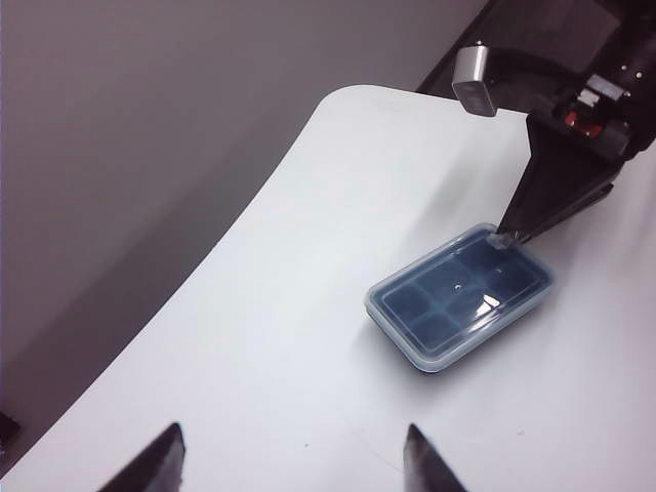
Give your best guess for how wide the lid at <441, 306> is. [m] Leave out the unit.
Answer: 0.068
